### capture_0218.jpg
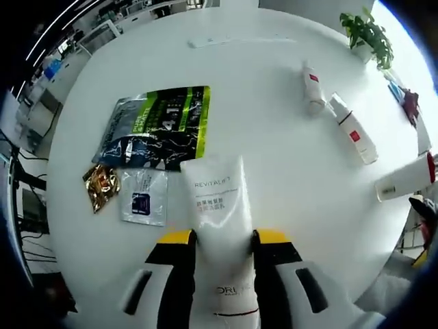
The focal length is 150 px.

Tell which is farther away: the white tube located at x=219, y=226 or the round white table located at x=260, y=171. the round white table
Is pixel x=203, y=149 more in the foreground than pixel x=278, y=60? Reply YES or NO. YES
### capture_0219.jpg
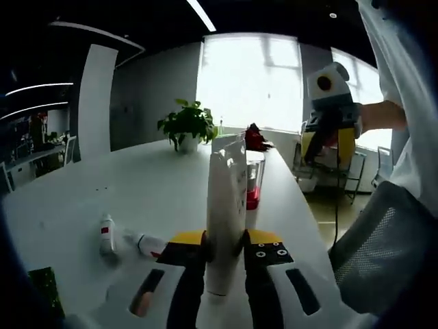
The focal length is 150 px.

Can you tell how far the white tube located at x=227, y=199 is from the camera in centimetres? 8.4 centimetres
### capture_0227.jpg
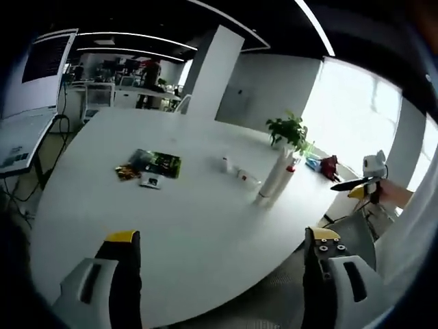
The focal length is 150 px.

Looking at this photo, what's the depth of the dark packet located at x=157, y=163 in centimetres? 40.6 centimetres
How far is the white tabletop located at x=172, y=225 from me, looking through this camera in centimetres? 24.9 centimetres
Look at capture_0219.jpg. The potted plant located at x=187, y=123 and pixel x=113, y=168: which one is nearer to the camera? pixel x=113, y=168
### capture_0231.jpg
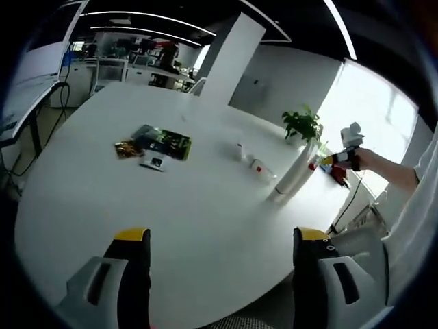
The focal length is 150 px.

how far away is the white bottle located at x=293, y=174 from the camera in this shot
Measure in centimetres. 30.8 centimetres
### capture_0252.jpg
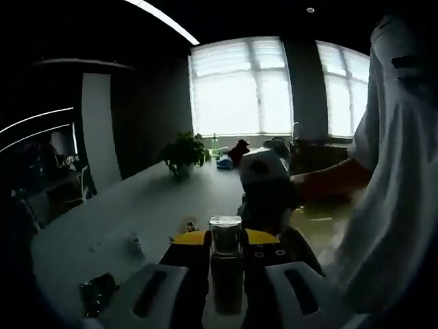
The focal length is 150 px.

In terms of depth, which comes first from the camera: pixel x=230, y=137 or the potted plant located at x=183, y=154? the potted plant located at x=183, y=154
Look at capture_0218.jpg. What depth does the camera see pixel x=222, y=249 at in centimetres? 10.0 centimetres
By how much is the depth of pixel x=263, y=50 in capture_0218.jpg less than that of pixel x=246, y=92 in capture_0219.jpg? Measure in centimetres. 195.4 centimetres
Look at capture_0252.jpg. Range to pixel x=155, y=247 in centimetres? 42.5 centimetres
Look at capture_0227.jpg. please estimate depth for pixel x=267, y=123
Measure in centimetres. 114.7 centimetres
